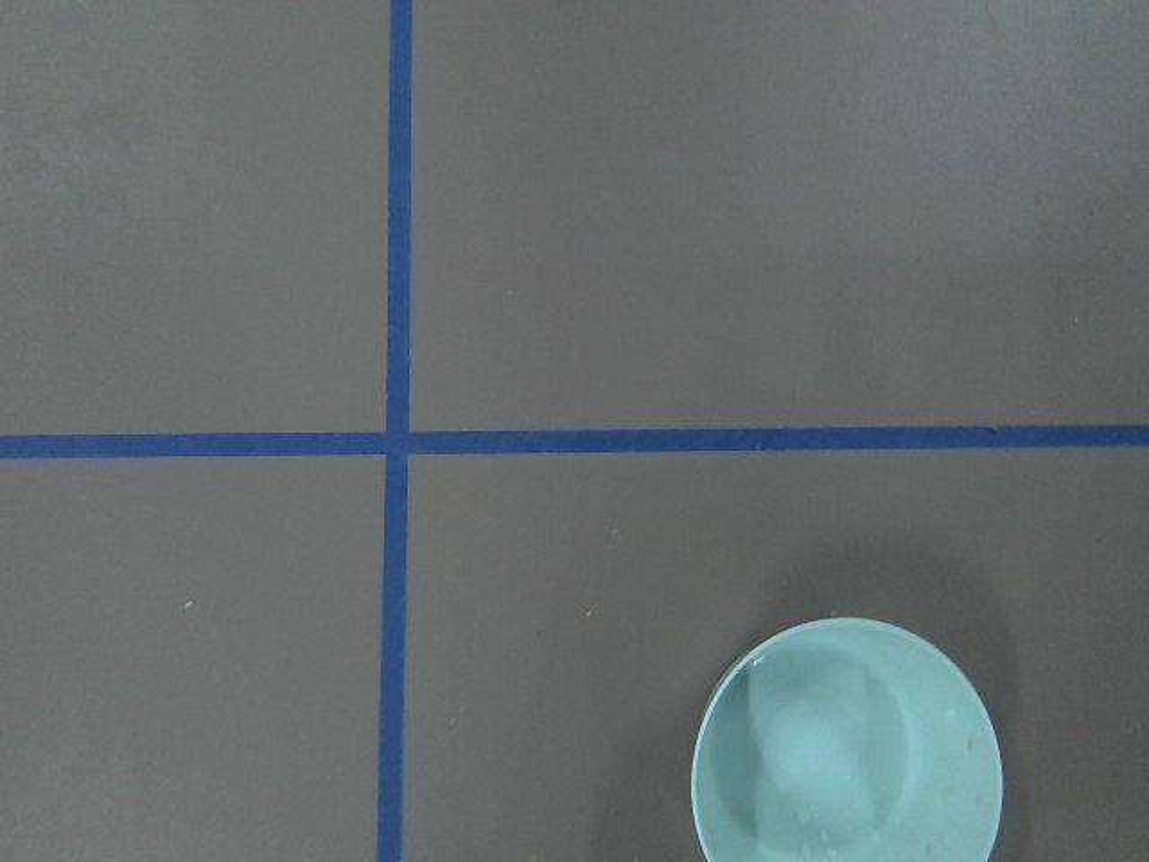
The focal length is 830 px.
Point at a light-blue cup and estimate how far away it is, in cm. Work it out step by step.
Position in the image: (848, 746)
Edge pixels: (697, 739), (995, 739)
Apparent size = 995 - 697 = 298 px
Real size ≈ 12.2 cm
Depth = focal length × real size / apparent size = 830 × 12.2 / 298 = 34.0 cm
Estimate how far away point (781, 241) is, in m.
0.369
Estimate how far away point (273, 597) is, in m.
0.338
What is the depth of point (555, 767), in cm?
33.8
